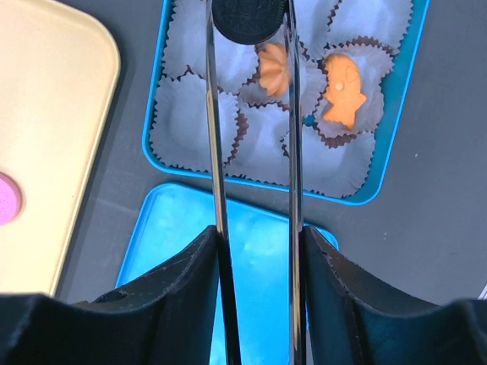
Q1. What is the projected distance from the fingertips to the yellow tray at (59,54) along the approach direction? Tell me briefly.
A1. Approx. 0.166 m.

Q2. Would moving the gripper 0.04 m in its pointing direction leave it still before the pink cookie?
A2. yes

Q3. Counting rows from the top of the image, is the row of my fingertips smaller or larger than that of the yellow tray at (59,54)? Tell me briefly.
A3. The row number is larger for the fingertips.

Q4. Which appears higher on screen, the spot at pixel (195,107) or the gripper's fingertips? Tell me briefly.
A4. The spot at pixel (195,107) is higher in the picture.

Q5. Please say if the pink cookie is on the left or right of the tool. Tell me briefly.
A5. Easy: left.

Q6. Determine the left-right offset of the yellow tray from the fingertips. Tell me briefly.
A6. 0.162 m left or so.

